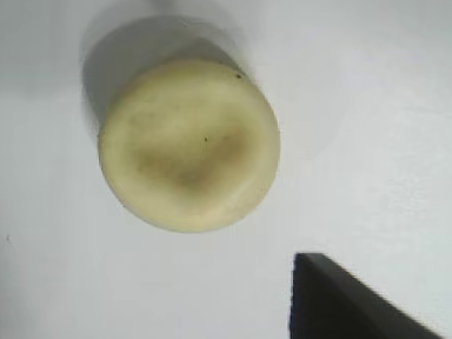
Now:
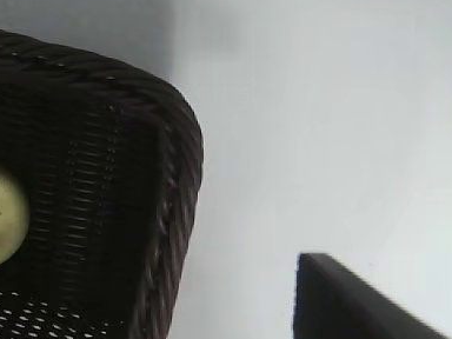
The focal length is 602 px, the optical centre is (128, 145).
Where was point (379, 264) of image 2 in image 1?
[64, 156]
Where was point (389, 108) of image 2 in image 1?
out of view
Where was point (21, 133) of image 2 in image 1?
out of view
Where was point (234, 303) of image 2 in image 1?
out of view
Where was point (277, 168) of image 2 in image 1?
out of view
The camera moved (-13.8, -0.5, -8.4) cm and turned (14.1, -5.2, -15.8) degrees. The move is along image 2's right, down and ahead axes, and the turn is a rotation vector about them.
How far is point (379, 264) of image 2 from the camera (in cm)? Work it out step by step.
Match in image 1: (64, 156)
Lens distortion: small
Without the rotation = (64, 156) rotated by (-14.1, 5.2, 15.8) degrees = (96, 295)
Disparity in x = 96 - 379 = -283 px
Pixels from centre = 96 - 128 = -32 px
Depth = (focal length * move right - pixels from centre * move ahead) / disparity = (602 * (-13.8) - (-32) * (-8.4)) / (-283) = (-8307.6 - 268.8) / (-283) = -8576.4 / (-283) = 30.3 cm
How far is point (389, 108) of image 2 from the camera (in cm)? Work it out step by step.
Match in image 1: out of view, so can't triangulate
Depth ~ 30.3 cm
